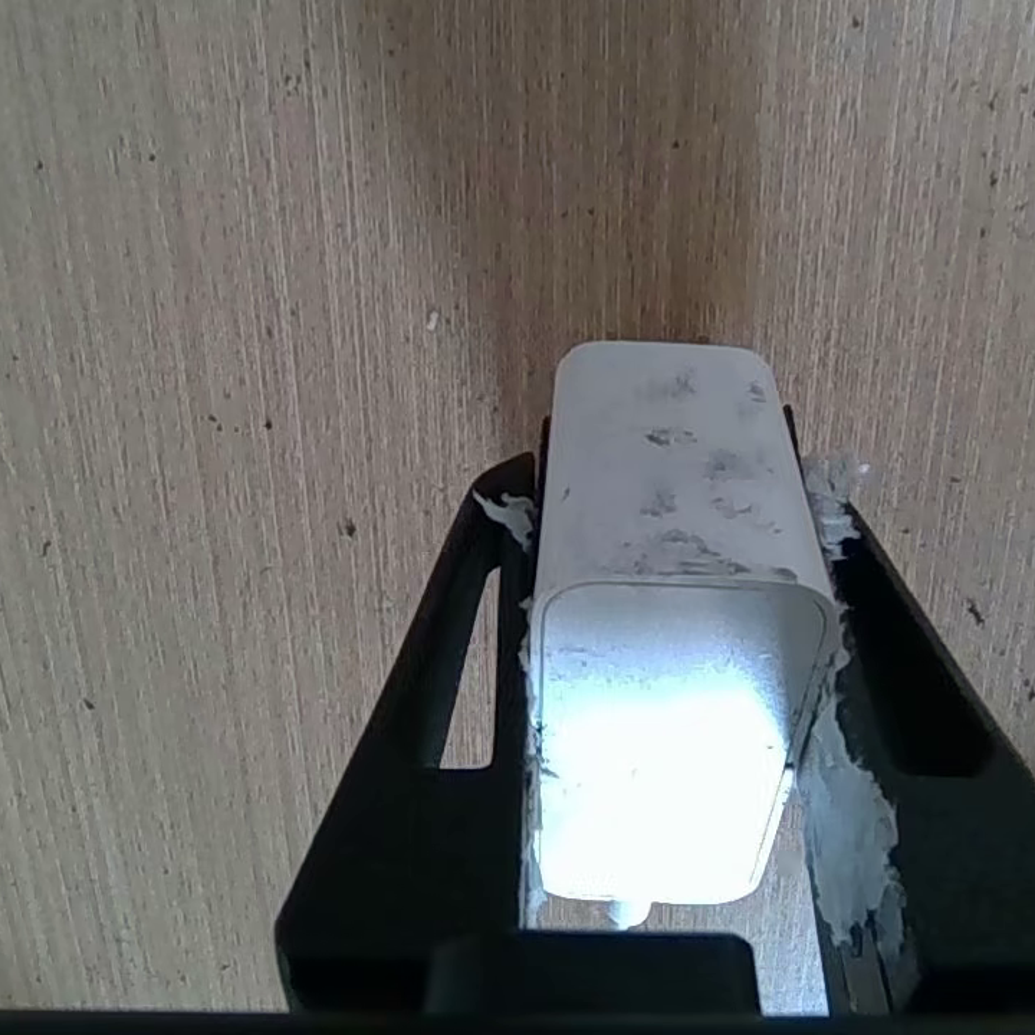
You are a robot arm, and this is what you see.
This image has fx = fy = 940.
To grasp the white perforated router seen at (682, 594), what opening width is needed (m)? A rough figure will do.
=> 0.03 m
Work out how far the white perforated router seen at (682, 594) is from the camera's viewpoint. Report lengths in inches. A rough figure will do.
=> 4 in
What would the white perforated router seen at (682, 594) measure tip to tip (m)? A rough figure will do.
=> 0.07 m
